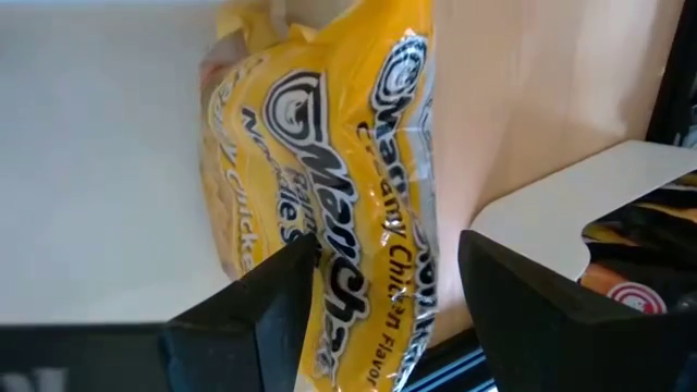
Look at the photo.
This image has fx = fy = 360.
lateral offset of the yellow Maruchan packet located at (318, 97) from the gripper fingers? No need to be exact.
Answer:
Just about 2 centimetres left.
